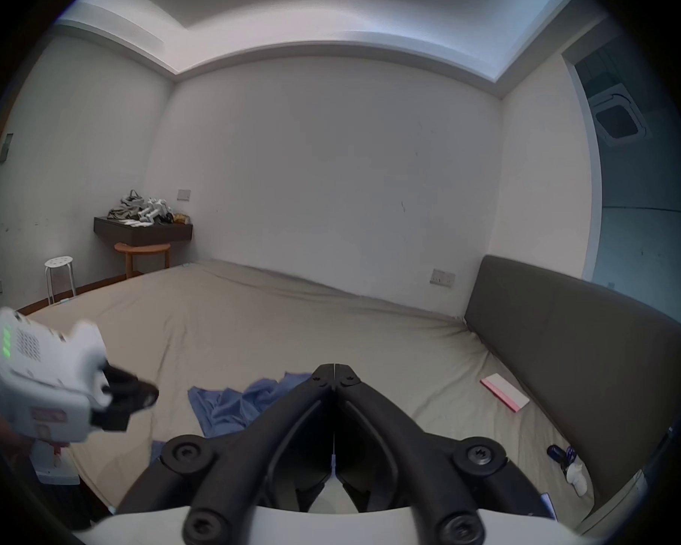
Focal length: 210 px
Estimate how far from the lens point (330, 120) is. Report lengths in centimetres.

About 126.0 centimetres.

Distance between point (503, 178) and point (303, 324) please
Report lengths in centimetres.

It's about 162.9 centimetres.

Estimate how far from the lens point (316, 351) is. Report lengths in centimetres.

About 71.1 centimetres from the camera.

Please report the distance between the lens and point (503, 178). Report lengths in centimetres.

Maybe 114.1 centimetres.

which is deeper point (270, 269) or point (514, 247)

Point (270, 269) is deeper.

Which sits in front relative to the camera, point (422, 412) or point (303, 324)?

The nearer one is point (422, 412).

how far between point (422, 412) and point (270, 269)
Report lengths in centimetres.

About 133.0 centimetres.

